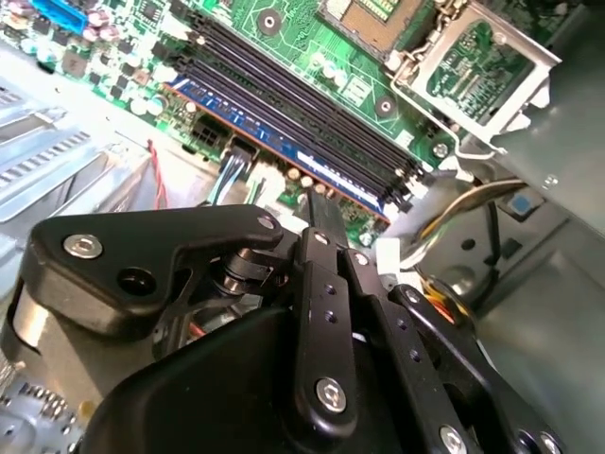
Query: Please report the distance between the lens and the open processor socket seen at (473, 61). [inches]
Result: Close to 7.8 inches.
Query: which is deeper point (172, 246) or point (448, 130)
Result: Point (448, 130) sits farther back.
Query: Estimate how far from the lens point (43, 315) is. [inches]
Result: About 2.6 inches.
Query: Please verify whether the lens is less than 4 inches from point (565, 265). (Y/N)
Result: N.
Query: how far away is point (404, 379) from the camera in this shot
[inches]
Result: Its depth is about 3.0 inches.
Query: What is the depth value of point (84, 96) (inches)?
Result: Depth: 8.3 inches.
